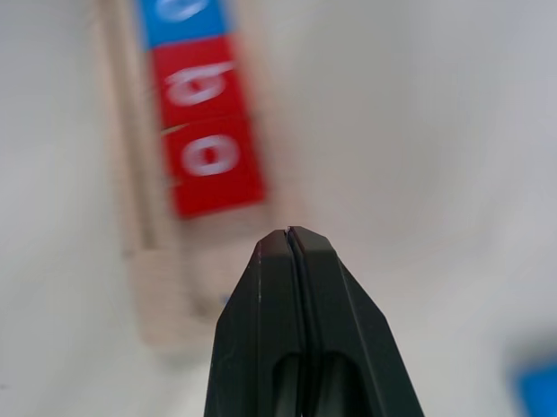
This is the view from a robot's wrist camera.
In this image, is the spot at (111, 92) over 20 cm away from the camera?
no
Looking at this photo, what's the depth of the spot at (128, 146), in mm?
~117 mm
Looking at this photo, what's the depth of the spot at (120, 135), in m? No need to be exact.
~0.12 m
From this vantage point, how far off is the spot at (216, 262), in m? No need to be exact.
~0.12 m
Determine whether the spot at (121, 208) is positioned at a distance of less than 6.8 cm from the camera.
no
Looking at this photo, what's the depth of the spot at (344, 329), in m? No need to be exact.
~0.06 m
